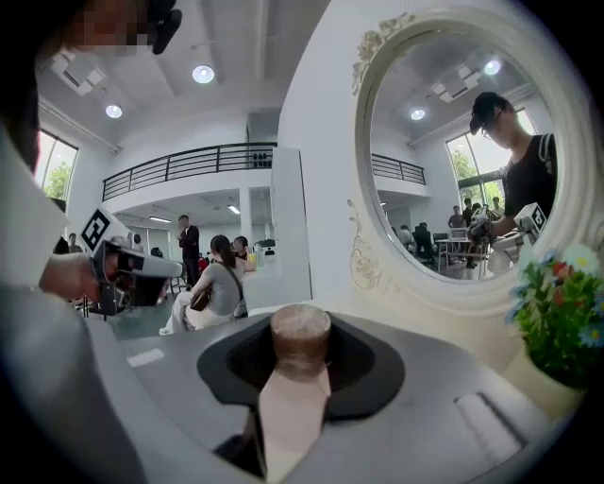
true distance the container at pixel (300,334) to the surface at (360,127)	1.8 feet
est. distance the surface at (251,133) to the surface at (269,156)	4.4 feet
depth reading for the surface at (179,256)	13.9 feet
sensor-to-surface at (269,156) distance	11.5 feet
nearest pick (the surface at (293,249), the container at pixel (300,334))	The container at pixel (300,334)
